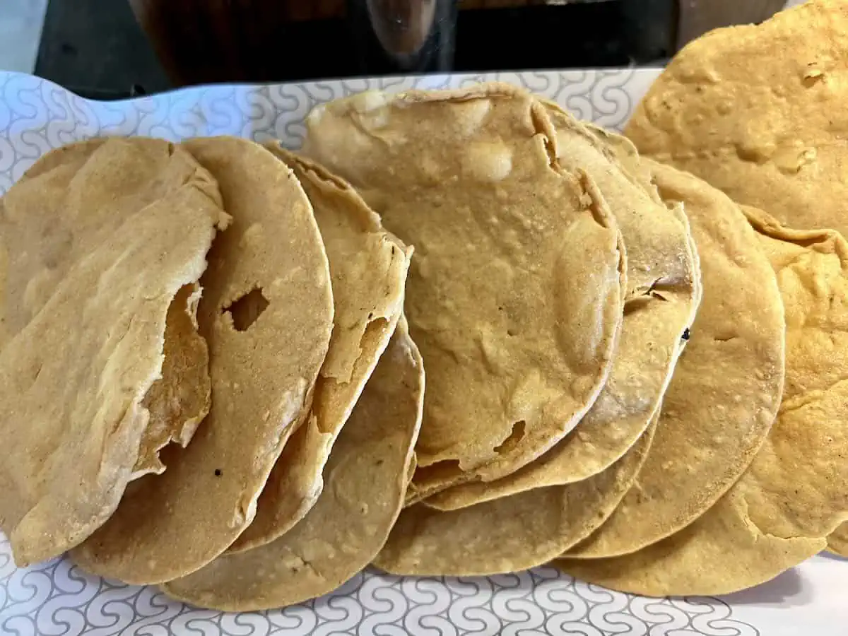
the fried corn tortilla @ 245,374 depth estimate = 12.3 inches
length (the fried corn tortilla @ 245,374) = 4.8 inches
